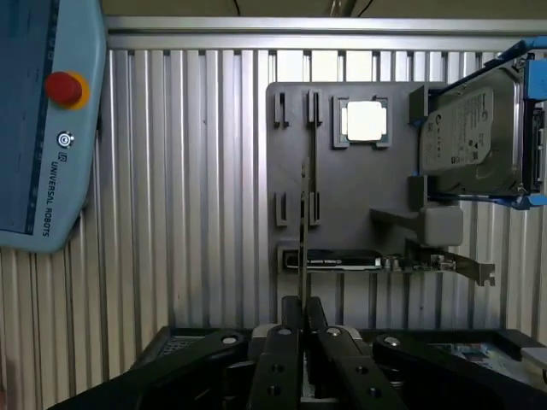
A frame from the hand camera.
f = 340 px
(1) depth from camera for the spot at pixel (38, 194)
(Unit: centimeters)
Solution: 34.7cm
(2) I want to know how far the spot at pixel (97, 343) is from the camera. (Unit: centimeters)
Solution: 39.0cm
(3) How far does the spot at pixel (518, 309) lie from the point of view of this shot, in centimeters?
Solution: 40.3cm
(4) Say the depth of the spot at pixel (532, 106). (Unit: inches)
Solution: 9.2in
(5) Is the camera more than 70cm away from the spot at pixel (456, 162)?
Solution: Nope
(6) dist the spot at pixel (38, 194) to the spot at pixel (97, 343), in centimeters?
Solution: 18.3cm
